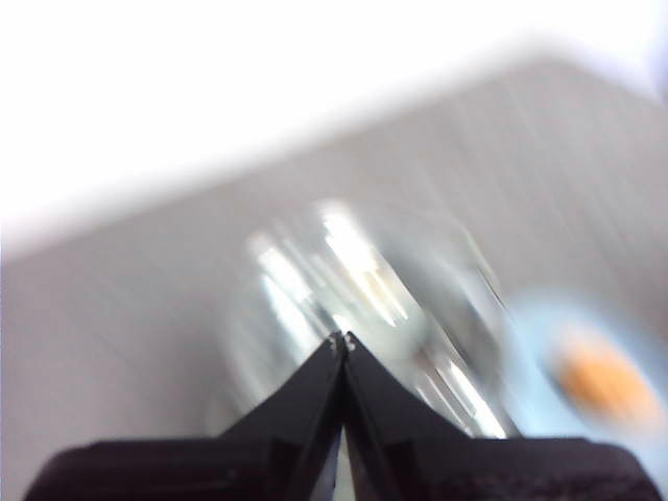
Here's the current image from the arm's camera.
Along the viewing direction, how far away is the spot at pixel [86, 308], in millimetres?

611

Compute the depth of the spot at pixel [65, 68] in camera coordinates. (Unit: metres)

0.633

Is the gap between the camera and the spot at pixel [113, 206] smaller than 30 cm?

no

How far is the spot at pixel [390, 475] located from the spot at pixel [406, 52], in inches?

38.2

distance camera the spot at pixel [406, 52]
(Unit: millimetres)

934

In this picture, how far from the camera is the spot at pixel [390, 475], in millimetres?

69

